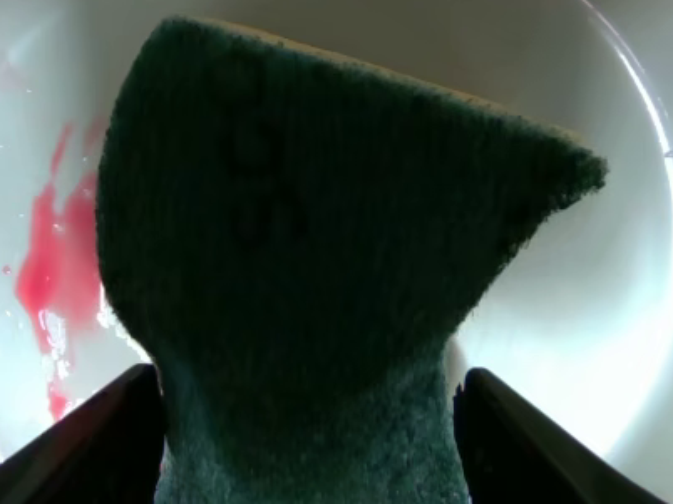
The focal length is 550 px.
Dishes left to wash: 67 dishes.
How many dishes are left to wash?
There are 67 dishes left to wash.

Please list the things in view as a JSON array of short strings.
["dark green sponge", "white dish", "red smear", "two black gripper fingers"]

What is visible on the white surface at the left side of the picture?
It is a wet-looking red or pink smear.

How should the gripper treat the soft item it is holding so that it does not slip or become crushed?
The gripper should hold it with a firm but moderate squeeze, as it is soft and may compress.

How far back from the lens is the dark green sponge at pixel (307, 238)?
7.7cm

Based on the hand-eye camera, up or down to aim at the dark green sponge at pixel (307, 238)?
Up

